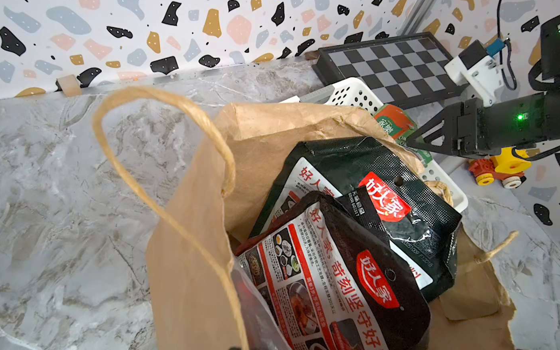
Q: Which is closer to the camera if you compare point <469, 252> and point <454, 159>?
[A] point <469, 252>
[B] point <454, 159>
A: A
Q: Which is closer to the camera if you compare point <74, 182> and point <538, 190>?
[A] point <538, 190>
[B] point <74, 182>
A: B
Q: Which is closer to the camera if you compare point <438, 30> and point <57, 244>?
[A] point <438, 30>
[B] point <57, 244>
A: B
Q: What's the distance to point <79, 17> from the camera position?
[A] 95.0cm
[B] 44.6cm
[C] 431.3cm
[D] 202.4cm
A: B
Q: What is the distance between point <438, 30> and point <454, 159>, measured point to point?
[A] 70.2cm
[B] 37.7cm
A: B
